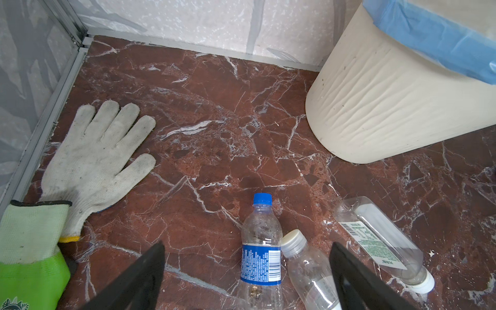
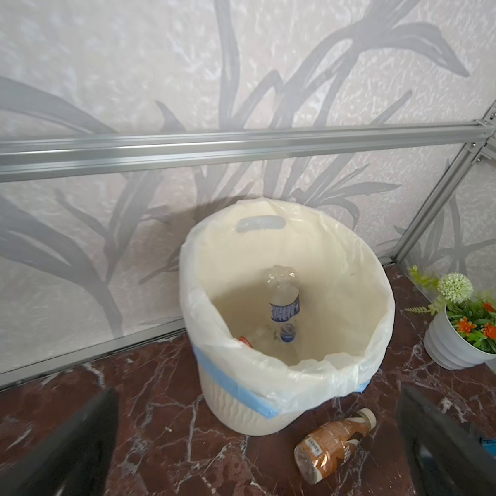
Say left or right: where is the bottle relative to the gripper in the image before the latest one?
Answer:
right
